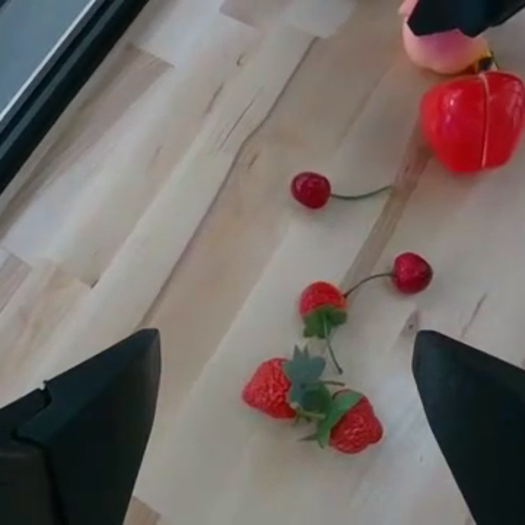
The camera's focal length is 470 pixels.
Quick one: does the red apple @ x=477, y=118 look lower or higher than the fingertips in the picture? higher
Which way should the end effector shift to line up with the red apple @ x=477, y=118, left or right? right
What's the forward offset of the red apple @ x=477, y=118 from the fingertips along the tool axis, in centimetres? 17.7 centimetres
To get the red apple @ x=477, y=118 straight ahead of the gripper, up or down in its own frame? up
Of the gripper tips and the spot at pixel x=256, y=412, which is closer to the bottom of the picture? the spot at pixel x=256, y=412
